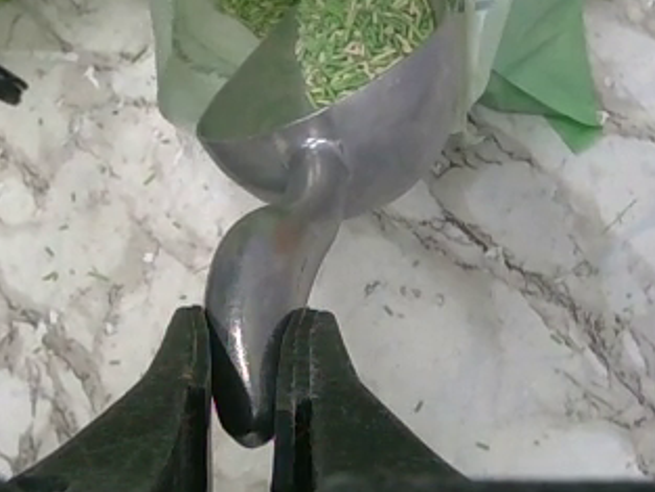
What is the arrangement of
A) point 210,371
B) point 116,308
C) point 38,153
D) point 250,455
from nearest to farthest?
point 210,371 → point 250,455 → point 116,308 → point 38,153

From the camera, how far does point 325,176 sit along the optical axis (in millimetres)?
202

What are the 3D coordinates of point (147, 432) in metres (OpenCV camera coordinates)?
(-0.020, 0.020, 0.090)

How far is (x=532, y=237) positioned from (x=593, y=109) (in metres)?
0.074

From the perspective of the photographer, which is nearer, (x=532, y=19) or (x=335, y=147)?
(x=335, y=147)

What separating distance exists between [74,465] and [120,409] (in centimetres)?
1.6

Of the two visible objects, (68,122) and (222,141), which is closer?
(222,141)

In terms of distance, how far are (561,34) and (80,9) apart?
308 millimetres

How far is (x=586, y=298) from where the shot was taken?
41.0cm

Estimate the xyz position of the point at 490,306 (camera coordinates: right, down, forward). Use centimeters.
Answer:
(8.2, 3.0, 42.0)

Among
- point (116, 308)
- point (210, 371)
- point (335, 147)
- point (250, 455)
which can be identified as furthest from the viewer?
point (116, 308)

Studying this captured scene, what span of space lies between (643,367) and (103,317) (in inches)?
11.36

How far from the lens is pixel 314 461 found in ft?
0.270

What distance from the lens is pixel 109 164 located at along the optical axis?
496 millimetres

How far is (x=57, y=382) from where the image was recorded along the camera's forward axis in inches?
18.39

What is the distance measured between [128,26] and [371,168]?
0.356m

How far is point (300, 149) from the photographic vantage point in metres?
0.209

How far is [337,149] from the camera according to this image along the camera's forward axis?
0.209 meters

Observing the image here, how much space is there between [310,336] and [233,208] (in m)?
0.346

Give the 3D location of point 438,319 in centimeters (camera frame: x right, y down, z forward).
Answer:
(5.6, 3.7, 42.5)

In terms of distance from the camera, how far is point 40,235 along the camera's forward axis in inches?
19.50

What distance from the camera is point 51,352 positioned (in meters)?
0.473

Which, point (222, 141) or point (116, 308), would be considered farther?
point (116, 308)
